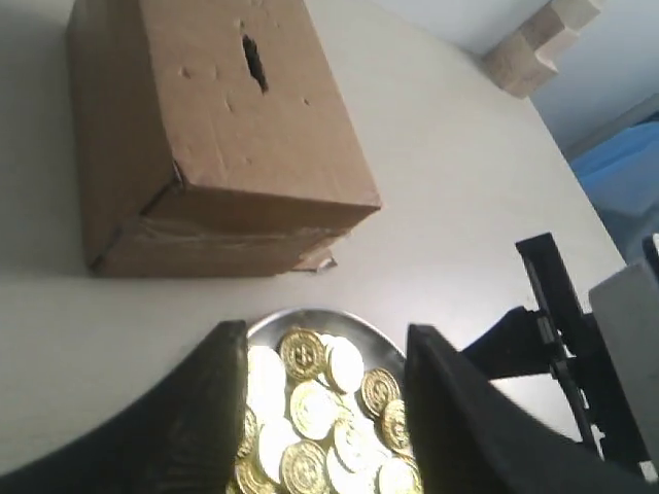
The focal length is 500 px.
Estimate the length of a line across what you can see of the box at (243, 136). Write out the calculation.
Real span: about 16.7 cm
Opposite edges: (76, 139), (354, 135)
Span in pixels = sqrt((354 - 76)^2 + (139 - 135)^2) = 278 px
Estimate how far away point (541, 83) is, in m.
0.94
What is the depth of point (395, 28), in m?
0.75
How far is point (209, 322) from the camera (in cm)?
31.0
